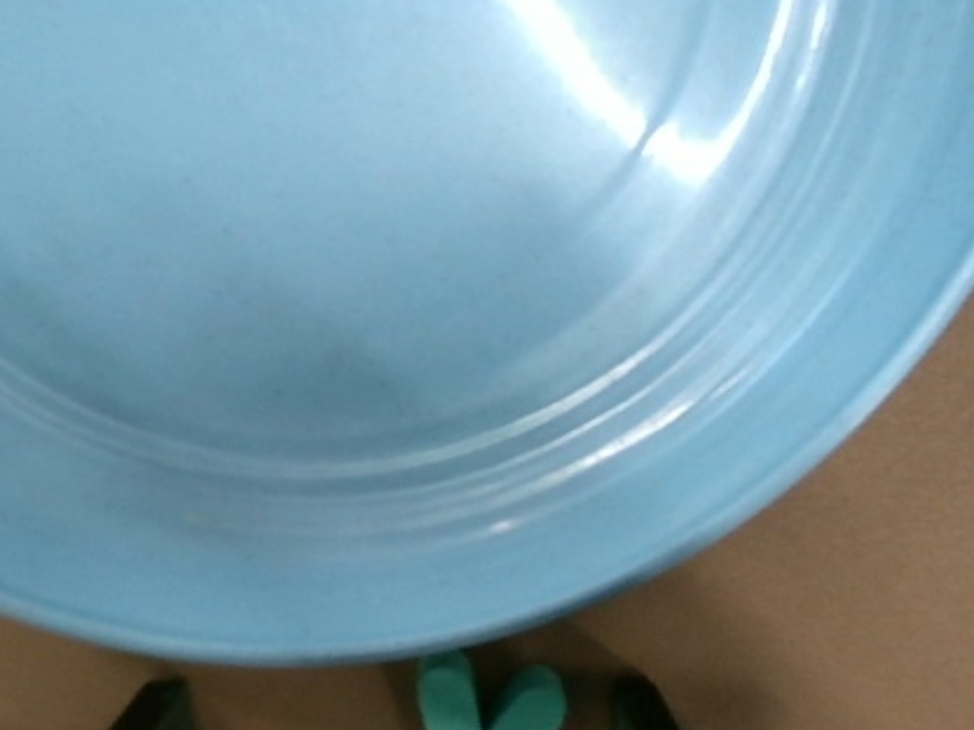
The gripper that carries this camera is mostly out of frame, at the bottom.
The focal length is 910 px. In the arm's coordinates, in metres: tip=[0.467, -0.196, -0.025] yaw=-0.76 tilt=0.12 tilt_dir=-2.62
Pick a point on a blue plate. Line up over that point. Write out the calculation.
Blue plate: at (403, 223)
Going straight down, the gripper lands at: (399, 718)
Error right in the picture: about 0.004 m
Error up in the picture: about 0.090 m
Picture right, in the arm's axes = (cos(yaw), sin(yaw)) = (cos(-0.76), sin(-0.76)) = (0.725, -0.689)
Picture up, in the arm's axes = (-sin(yaw), cos(yaw)) = (0.689, 0.725)
Move = error right * picture right + error up * picture up = 0.004 * (0.725, -0.689) + 0.090 * (0.689, 0.725) = (0.065, 0.062) m
Target = tip + move = (0.467, -0.196) + (0.065, 0.062) = (0.532, -0.134) m
Length of the move = sqrt(0.065^2 + 0.062^2) = 0.090 m
Lined up before the move (within 0.02 m)? 0.090 >= 0.02, so no
